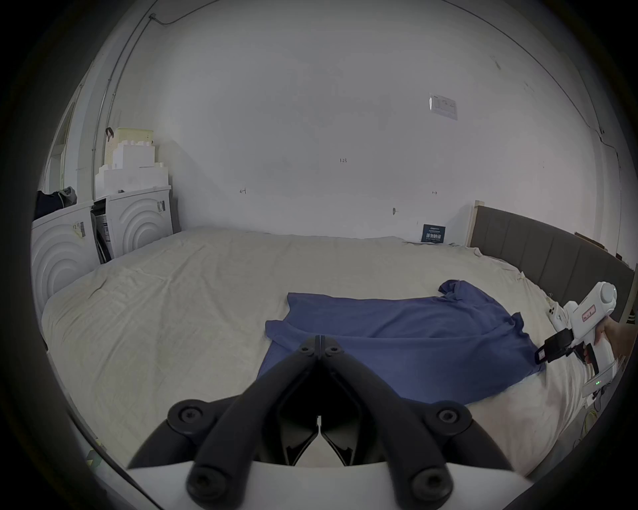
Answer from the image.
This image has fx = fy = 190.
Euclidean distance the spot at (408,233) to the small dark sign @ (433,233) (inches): 7.5
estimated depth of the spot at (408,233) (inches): 44.6
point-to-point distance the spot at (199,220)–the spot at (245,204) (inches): 16.8
